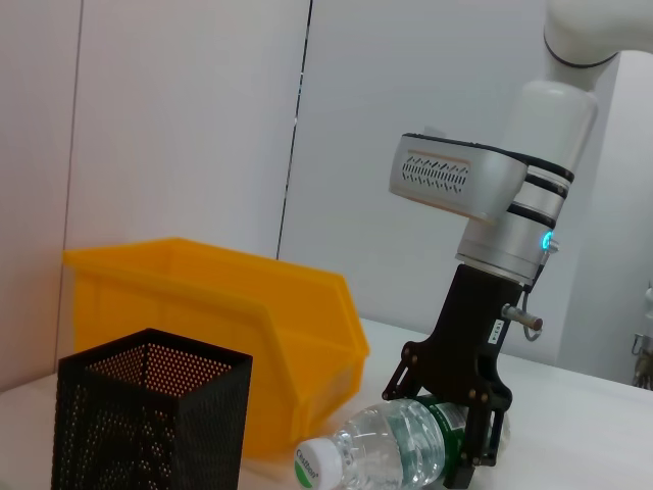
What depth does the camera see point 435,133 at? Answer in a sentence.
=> The distance from the camera to point 435,133 is 82.3 centimetres.
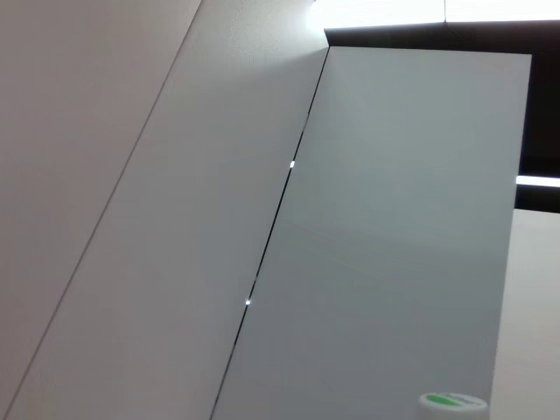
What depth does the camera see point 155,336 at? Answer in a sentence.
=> The distance from the camera to point 155,336 is 65.7 centimetres.
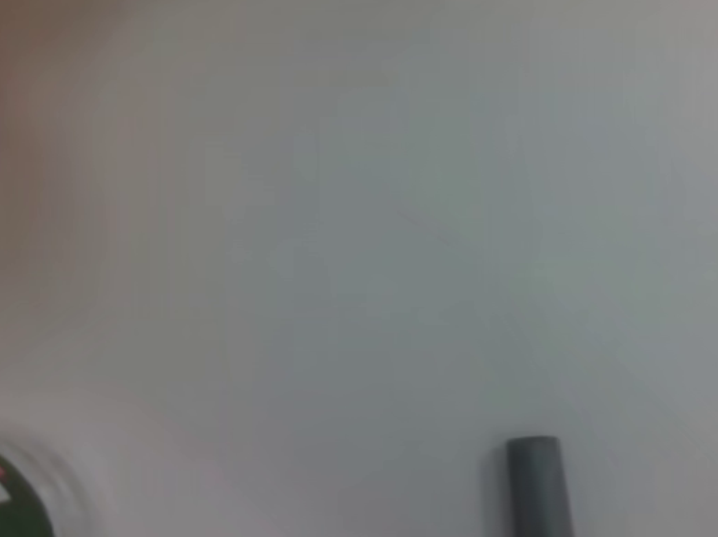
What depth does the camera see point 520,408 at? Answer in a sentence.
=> The distance from the camera to point 520,408 is 19.7 centimetres.
